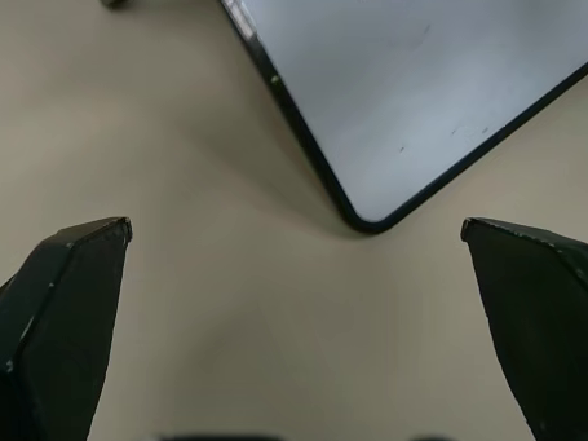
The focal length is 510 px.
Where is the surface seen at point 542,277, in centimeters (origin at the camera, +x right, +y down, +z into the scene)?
(3.8, 0.9, 8.2)

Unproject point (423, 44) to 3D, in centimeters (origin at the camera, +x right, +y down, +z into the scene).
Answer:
(4.3, -5.9, 17.2)

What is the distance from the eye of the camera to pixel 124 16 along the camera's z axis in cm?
17.3

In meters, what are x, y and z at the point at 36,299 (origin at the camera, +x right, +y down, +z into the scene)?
(-0.033, 0.010, 0.064)

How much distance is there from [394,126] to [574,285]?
104 mm

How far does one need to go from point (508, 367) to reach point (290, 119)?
93 mm

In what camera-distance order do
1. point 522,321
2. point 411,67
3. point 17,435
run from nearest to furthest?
1. point 17,435
2. point 522,321
3. point 411,67

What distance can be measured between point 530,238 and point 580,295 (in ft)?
0.046

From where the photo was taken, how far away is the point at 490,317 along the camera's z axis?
9.8 cm

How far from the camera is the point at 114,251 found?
9.1 centimetres

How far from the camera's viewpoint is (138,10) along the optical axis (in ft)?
0.571

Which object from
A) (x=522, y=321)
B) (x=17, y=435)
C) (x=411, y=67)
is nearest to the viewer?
(x=17, y=435)

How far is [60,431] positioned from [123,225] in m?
0.042

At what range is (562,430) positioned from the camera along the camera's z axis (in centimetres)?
7.7

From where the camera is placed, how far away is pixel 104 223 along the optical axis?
0.306ft

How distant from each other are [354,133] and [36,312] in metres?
0.120

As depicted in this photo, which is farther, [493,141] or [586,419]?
[493,141]

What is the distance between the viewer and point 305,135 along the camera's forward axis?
15.7cm

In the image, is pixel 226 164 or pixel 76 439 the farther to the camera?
pixel 226 164

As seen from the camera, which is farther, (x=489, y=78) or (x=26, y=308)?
(x=489, y=78)

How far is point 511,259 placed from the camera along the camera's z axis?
0.091 m

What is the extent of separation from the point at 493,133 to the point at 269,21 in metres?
0.092

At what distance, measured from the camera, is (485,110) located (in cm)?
18.5
